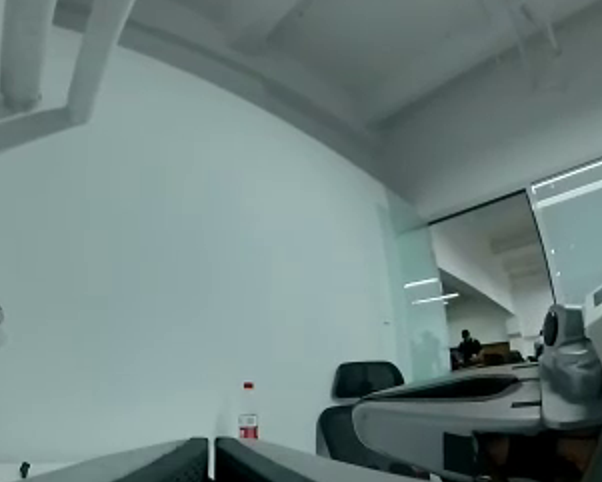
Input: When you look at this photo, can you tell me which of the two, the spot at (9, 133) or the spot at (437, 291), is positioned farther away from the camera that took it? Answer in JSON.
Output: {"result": "spot at (437, 291)"}
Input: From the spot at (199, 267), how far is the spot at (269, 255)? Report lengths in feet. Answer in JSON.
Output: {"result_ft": 1.2}
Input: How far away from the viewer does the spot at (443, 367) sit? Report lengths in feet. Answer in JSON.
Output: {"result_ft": 7.7}
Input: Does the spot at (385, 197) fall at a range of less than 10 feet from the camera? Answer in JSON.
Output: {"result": true}
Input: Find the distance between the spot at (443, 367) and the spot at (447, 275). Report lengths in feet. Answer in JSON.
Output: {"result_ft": 5.8}
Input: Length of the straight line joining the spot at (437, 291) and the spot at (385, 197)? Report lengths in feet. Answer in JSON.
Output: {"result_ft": 2.9}
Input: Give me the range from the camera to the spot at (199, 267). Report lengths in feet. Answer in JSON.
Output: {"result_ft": 3.4}
